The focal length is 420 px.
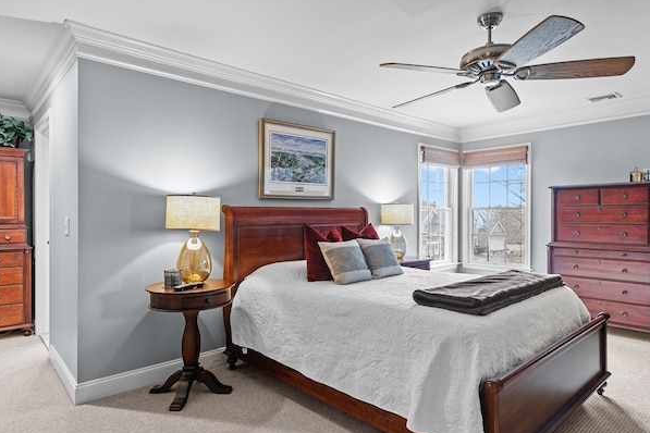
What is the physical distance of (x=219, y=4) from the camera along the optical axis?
244cm

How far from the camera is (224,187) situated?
3558mm

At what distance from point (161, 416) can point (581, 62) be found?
3.20 meters

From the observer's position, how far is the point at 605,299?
4.27 m

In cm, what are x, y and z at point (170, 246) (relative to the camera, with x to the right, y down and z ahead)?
(-119, 23, 322)

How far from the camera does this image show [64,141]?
10.2 feet

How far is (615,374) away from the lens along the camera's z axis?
3.25 metres

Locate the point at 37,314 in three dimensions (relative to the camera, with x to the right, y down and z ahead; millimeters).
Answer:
(-2939, 1009, 4294)

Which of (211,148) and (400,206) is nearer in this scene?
(211,148)

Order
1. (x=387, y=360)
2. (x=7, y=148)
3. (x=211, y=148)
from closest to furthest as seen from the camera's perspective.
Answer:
(x=387, y=360), (x=211, y=148), (x=7, y=148)

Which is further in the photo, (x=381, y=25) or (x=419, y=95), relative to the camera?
(x=419, y=95)

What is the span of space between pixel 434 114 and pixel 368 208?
57.0 inches

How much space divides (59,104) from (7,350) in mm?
2300

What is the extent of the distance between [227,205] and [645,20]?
319 cm

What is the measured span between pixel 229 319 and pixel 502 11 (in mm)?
2909

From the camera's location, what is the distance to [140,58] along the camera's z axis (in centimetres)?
305

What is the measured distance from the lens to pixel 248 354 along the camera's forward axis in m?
3.28

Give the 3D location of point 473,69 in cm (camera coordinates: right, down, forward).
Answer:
(90, -89, 253)

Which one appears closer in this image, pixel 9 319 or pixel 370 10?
pixel 370 10

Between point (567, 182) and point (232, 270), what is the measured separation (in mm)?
4105

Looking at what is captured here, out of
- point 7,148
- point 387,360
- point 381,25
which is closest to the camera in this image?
point 387,360

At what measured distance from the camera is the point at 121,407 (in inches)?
108

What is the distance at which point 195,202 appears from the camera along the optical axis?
2948mm
